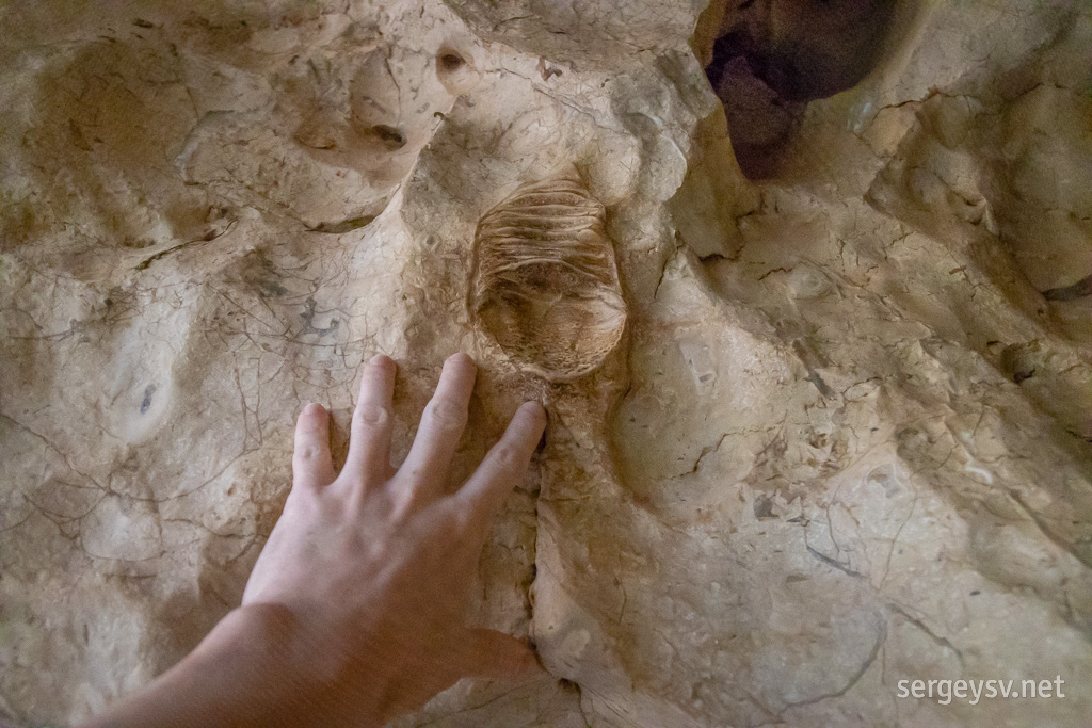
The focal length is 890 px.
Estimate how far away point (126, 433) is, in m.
0.534
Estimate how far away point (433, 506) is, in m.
0.490
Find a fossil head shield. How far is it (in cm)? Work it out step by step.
Location: (547, 279)
Edge pixels: (536, 183), (560, 379)
Apparent size = √((560 - 536)² + (379 - 183)²) = 197 px
True size ≈ 12.0 cm
Distance = focal length × true size / apparent size = 890 × 12.0 / 197 = 54.2 cm
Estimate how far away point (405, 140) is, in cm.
64.6
